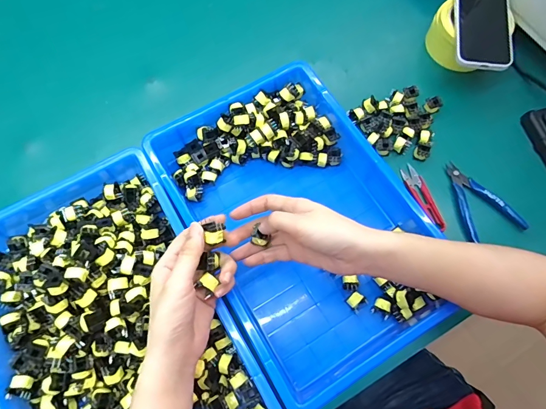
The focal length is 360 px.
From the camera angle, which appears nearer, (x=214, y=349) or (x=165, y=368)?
(x=165, y=368)

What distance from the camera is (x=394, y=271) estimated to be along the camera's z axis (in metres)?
0.342

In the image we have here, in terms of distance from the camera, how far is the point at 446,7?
1.683 feet

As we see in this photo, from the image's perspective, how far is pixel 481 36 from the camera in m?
0.539

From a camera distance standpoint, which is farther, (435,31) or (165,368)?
(435,31)

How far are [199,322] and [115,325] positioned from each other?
0.304ft

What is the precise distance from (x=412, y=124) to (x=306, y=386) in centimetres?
37.2

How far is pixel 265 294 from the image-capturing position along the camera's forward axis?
1.464ft

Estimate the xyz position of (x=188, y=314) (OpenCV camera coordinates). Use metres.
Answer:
(-0.072, 0.093, 0.308)

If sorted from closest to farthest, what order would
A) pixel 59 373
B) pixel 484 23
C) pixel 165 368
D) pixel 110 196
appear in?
pixel 165 368, pixel 59 373, pixel 110 196, pixel 484 23

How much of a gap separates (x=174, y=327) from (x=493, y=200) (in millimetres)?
424

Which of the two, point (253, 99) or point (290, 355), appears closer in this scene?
point (290, 355)

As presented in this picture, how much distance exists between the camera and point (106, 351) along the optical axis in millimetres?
364

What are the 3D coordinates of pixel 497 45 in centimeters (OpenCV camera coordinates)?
(31.4, -22.2, 50.7)

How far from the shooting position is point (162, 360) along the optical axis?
0.298 m

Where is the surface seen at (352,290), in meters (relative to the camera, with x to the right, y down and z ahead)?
(0.096, 0.103, 0.434)

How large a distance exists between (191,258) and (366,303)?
0.228 m

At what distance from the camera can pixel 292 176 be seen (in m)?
0.497

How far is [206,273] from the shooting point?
1.139 ft

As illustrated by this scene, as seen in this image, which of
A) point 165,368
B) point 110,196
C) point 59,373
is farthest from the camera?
point 110,196

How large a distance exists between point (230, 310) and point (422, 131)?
354 mm

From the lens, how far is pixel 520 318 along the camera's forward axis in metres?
0.358

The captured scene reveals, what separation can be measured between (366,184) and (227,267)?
0.240 metres
